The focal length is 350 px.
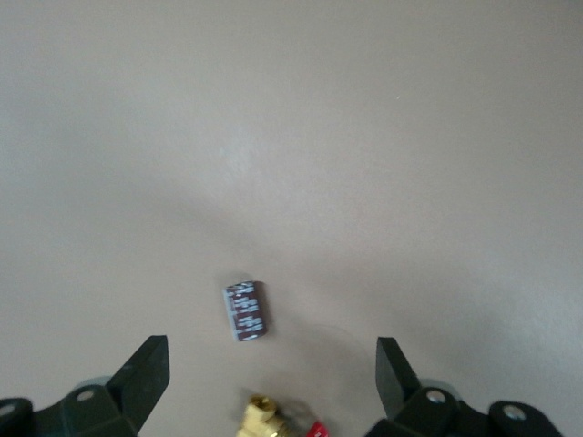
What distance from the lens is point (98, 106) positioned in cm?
34.4

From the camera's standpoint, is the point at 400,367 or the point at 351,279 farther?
the point at 351,279

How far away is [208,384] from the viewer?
0.325m

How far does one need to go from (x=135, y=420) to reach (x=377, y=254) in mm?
229

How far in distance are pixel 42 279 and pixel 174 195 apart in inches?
6.38

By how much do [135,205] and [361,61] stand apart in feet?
0.813

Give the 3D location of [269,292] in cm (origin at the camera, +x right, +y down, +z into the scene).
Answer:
(-2.3, 6.3, 31.8)

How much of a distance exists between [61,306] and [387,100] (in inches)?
14.43

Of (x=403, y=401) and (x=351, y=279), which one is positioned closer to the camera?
(x=403, y=401)

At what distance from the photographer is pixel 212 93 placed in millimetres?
329

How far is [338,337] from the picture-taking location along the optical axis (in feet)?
1.016

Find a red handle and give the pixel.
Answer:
[317,431]

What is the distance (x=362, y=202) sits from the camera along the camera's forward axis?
0.309 metres

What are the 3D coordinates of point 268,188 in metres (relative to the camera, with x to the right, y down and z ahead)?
(-0.024, -0.031, 0.320)

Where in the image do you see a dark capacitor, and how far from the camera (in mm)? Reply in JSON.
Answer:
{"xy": [243, 310], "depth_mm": 297}

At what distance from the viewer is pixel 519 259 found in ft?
0.956

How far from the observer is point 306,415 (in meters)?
0.312

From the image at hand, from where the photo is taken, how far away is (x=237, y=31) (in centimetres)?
32.7

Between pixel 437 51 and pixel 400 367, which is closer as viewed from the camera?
pixel 400 367
